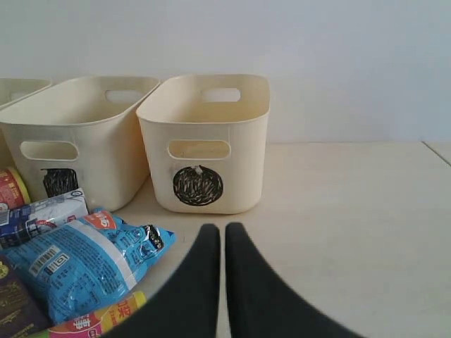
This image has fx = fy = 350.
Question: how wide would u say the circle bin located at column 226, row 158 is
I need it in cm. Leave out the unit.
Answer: 15.7

